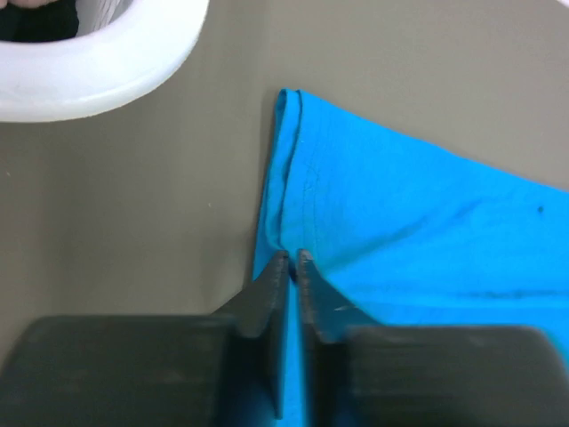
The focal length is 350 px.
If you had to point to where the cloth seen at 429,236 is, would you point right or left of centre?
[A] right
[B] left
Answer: A
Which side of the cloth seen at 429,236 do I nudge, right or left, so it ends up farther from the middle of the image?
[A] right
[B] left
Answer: B
